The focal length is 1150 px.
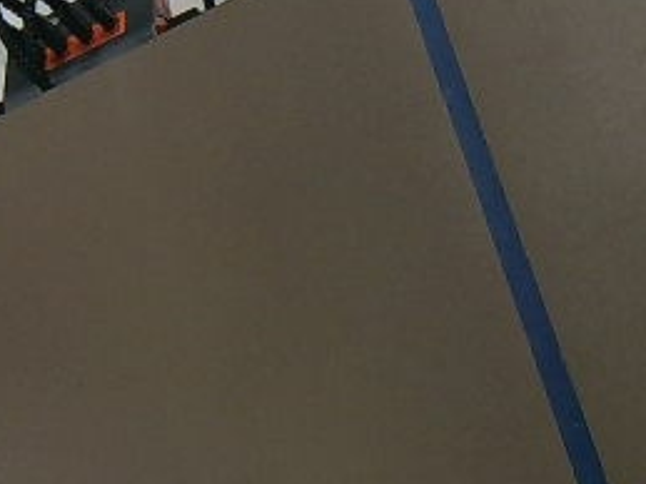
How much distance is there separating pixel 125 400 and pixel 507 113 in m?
0.188

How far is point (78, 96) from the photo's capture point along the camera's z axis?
522 mm

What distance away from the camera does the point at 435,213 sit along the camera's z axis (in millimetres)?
435

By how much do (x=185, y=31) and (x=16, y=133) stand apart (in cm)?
8.9

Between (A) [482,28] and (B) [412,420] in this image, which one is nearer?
(B) [412,420]

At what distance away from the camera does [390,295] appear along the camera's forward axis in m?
0.433

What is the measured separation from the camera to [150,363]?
1.540 feet

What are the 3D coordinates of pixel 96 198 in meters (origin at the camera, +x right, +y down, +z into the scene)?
(-0.094, -0.018, 0.503)

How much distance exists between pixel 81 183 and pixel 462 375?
193mm

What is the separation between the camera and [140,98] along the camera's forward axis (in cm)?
50.8

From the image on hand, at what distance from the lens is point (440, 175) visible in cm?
43.9

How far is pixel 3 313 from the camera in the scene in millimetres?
506

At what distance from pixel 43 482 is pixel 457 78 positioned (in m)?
0.229

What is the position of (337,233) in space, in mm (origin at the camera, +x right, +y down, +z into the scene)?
(6, -3, 450)

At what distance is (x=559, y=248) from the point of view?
0.411 meters

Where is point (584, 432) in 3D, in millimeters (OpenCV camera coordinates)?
(90, 66, 388)

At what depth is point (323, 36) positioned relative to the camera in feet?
1.571

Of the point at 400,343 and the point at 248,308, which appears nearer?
the point at 400,343

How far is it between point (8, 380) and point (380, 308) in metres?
0.165

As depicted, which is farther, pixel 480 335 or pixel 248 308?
pixel 248 308

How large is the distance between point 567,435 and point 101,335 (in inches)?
7.80
